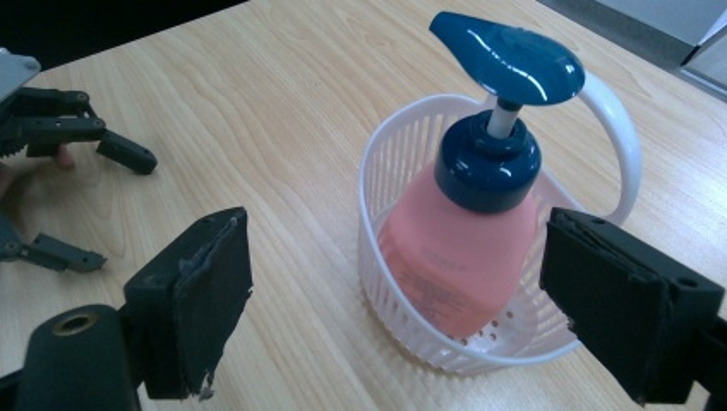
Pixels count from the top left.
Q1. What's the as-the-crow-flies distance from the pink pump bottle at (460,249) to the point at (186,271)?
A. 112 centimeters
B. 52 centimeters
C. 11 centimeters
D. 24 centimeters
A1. C

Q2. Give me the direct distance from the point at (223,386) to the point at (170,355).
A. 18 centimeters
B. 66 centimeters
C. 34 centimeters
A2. A

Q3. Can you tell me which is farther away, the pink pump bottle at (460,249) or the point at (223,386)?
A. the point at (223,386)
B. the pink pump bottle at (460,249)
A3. A

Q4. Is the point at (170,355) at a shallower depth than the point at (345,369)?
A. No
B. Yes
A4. B

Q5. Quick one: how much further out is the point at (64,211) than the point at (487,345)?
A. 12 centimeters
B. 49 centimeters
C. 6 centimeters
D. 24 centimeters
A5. C

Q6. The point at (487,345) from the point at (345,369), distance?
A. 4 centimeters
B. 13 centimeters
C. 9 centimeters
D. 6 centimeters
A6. C

